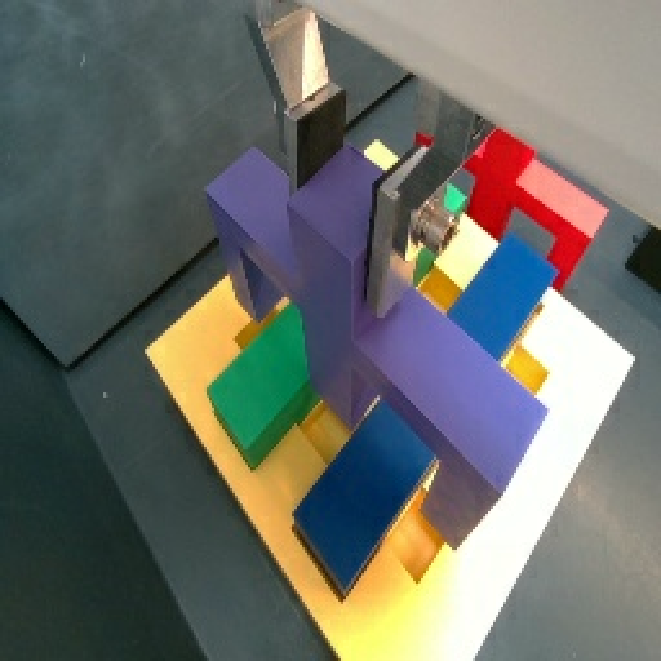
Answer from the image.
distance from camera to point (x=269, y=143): 39cm
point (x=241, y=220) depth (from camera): 18cm
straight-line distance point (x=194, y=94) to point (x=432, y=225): 31cm
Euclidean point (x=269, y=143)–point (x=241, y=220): 23cm
